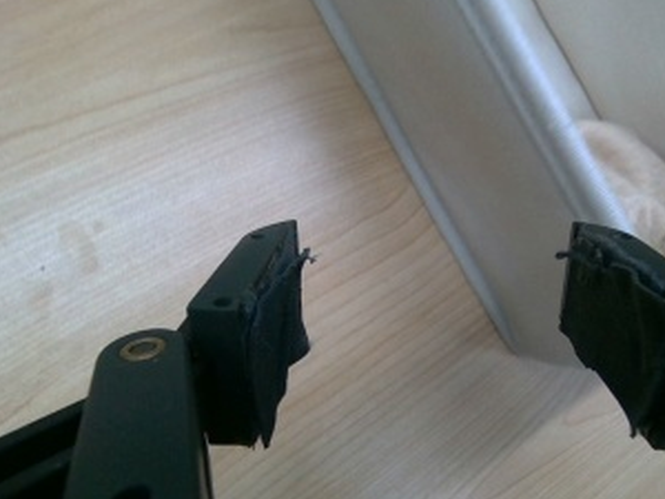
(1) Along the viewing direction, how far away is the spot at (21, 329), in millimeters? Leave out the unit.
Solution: 183
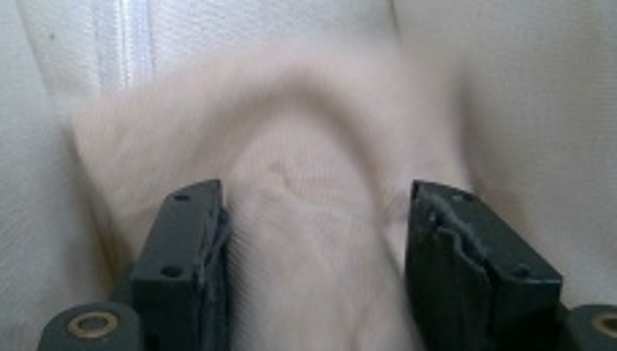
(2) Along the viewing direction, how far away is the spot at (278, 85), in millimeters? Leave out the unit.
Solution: 142
